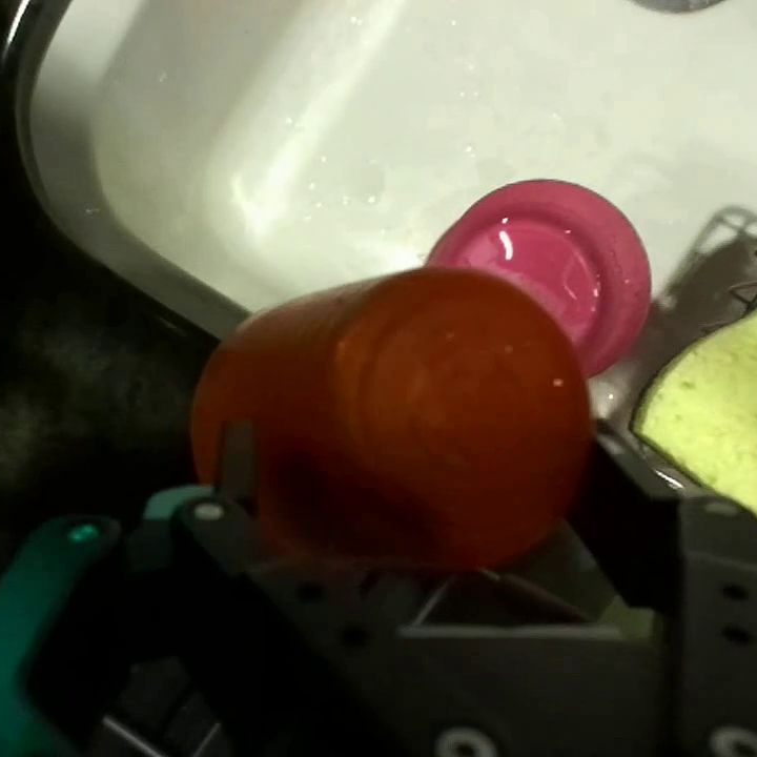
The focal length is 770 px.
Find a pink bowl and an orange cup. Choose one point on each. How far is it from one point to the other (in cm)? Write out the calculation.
Pink bowl: pixel (543, 234), depth ≈ 47.7 cm
Orange cup: pixel (403, 380), depth ≈ 13.6 cm
Gap across the image ≈ 17.2 cm
Depth gap = 47.7 − 13.6 = 34.1 cm
Straight-line distance = √(gap across the image² + depth gap²) = √(17.2² + 34.1²) = 38.2 cm
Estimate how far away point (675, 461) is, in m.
0.321
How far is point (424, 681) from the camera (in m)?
0.077
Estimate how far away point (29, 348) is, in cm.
28.9
